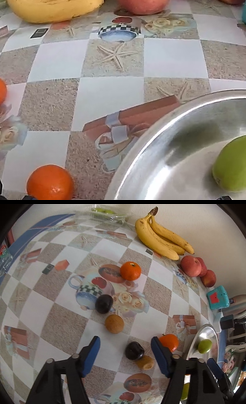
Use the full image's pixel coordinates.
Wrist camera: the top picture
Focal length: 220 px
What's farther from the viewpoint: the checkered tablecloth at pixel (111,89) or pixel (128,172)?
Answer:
The checkered tablecloth at pixel (111,89) lies farther out.
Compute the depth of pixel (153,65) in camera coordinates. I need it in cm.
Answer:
I'd estimate 23 centimeters.
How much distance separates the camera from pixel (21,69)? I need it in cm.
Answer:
Maybe 25 centimeters.
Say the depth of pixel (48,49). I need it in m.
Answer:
About 0.26 meters from the camera.
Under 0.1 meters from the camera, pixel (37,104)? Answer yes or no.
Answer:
No.
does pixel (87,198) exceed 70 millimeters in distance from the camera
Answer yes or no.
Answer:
Yes.
